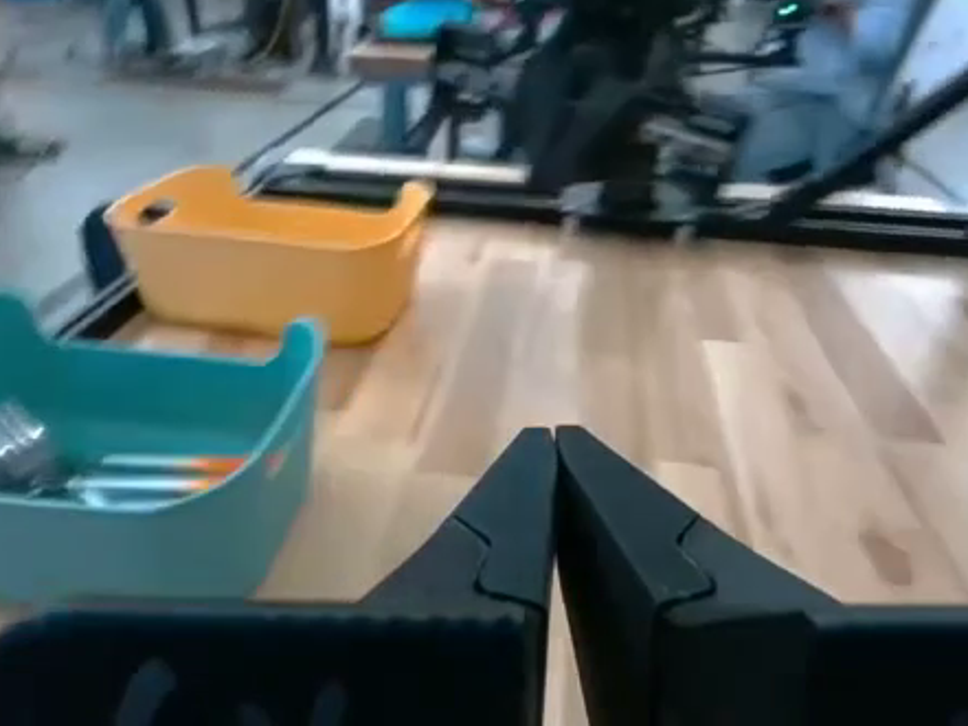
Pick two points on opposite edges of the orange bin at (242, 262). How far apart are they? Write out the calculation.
Real span ≈ 19.3 cm
Edges: (119, 243), (415, 265)
Apparent span = sqrt((415 - 119)^2 + (265 - 243)^2) = 297 px
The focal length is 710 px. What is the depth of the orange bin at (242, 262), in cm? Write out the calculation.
Depth = focal length * real span / apparent span = 710 * 19.3 / 297 = 46.1 cm
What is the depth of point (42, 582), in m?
0.269
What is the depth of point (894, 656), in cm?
3.5
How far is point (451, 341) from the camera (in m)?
0.493
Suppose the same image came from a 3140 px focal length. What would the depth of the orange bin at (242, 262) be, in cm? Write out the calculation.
Depth = focal length * real span / apparent span = 3140 * 19.3 / 297 = 204.0 cm
